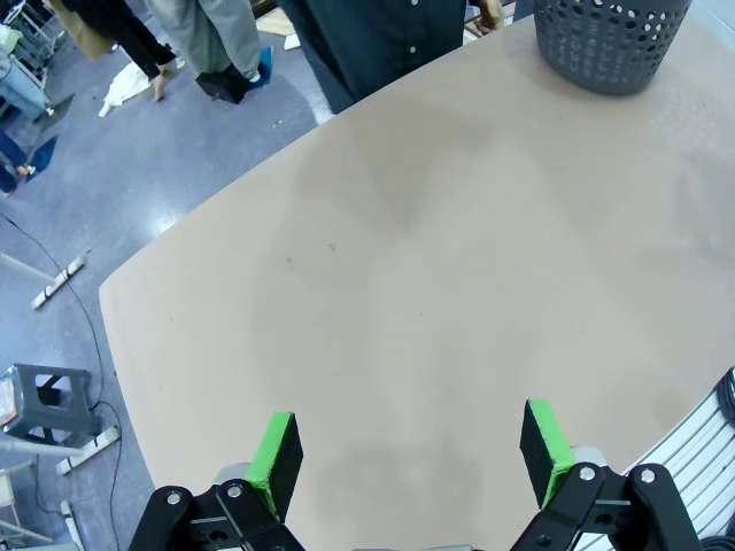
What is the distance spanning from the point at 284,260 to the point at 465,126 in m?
0.294

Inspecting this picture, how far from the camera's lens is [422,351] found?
1.432ft

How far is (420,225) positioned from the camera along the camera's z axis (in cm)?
48.3

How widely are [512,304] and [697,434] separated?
0.323 meters

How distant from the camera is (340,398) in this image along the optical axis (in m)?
0.441

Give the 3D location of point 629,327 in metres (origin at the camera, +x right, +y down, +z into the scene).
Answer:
(0.287, 0.051, 0.387)

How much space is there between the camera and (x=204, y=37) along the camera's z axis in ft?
5.449

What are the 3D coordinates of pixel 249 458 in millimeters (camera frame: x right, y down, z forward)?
(-136, 207, 441)

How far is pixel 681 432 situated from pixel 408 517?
0.355 meters

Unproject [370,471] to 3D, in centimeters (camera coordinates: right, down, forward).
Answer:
(0.4, 20.1, 40.8)

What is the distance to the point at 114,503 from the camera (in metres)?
1.359

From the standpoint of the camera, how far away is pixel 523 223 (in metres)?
0.454

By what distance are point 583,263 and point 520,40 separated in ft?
1.241

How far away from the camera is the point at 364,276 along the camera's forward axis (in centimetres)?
47.9

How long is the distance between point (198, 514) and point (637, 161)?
57.0 cm

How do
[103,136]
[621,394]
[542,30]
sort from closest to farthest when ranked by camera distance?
[621,394], [542,30], [103,136]

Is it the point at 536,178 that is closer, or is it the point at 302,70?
the point at 536,178

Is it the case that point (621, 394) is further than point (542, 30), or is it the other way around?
point (542, 30)

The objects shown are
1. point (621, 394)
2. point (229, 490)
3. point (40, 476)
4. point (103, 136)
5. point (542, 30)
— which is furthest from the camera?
point (103, 136)

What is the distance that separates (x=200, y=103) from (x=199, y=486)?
2.033 meters

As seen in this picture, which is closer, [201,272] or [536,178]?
[536,178]

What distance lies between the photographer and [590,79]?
0.461 meters

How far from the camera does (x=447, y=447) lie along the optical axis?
398 mm
